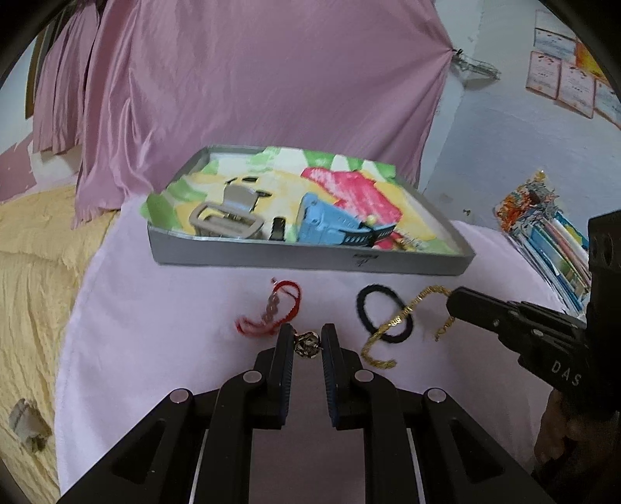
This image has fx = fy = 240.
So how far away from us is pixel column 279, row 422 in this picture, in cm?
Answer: around 6.5 centimeters
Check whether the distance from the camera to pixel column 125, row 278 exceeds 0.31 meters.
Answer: no
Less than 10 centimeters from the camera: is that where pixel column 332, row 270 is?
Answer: no
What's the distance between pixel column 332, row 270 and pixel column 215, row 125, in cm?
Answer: around 82.8 centimeters
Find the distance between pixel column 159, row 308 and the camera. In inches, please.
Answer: around 5.8 inches
